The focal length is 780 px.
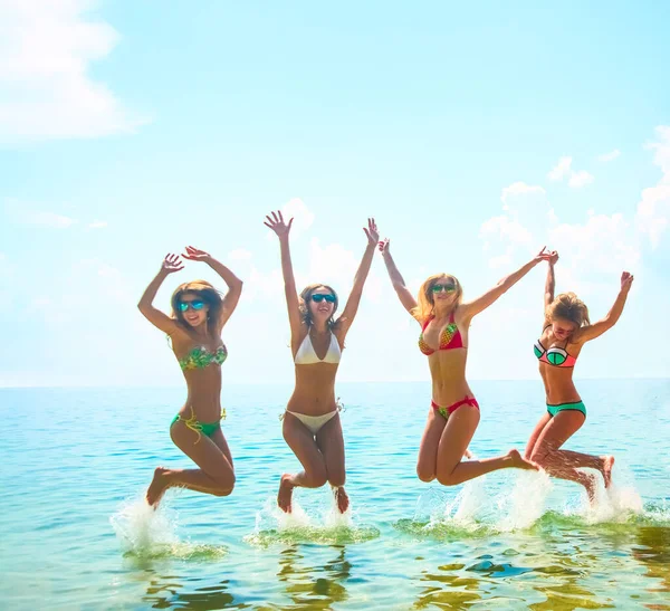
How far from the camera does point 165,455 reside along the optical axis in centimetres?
1892

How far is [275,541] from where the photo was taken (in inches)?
355

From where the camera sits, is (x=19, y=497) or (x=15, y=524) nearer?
(x=15, y=524)

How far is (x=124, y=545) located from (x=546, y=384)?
5.49 meters

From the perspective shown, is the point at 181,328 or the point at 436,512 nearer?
the point at 181,328

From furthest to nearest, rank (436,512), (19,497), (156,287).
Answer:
(19,497) > (436,512) > (156,287)

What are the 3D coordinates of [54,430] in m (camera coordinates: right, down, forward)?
(-10.07, 4.49, 28.08)

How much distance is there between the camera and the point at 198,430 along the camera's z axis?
27.9 ft

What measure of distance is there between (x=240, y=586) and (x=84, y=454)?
1326cm

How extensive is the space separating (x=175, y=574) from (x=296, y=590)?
1.37 metres

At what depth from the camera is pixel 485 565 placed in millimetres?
7746

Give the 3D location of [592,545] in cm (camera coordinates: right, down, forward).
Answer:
(282, 263, 857)

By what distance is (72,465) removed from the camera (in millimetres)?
17203

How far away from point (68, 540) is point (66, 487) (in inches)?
182

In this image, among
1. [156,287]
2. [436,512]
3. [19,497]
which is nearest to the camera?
[156,287]

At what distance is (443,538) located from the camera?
8.99 meters

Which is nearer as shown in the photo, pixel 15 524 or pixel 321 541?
pixel 321 541

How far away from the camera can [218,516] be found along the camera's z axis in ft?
35.2

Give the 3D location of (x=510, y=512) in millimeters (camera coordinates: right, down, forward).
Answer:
(2175, 2554, 9680)

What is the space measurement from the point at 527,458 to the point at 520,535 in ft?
3.53

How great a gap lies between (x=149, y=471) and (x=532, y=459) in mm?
9198

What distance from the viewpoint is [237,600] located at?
686cm

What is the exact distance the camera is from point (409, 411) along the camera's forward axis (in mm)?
38438
